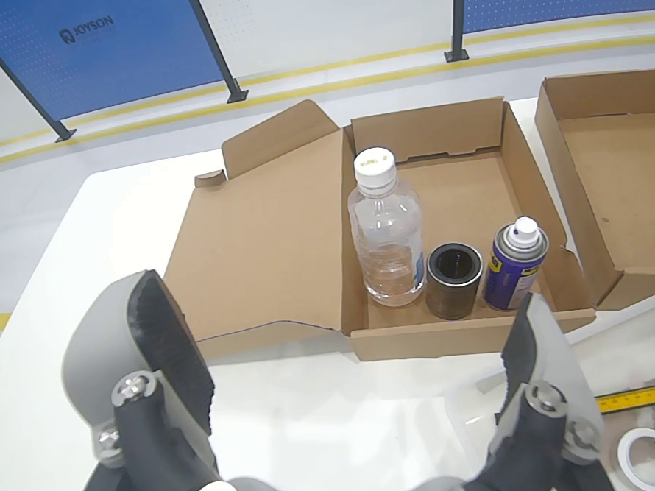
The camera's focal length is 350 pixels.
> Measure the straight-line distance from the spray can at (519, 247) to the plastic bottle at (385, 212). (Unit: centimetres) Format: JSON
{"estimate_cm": 11}
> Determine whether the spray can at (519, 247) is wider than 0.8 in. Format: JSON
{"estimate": true}
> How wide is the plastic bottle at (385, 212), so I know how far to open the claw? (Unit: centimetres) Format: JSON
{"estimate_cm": 6}
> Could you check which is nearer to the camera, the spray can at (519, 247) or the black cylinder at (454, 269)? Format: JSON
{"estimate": "spray can"}
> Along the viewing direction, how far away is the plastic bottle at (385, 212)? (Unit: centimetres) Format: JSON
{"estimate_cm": 30}
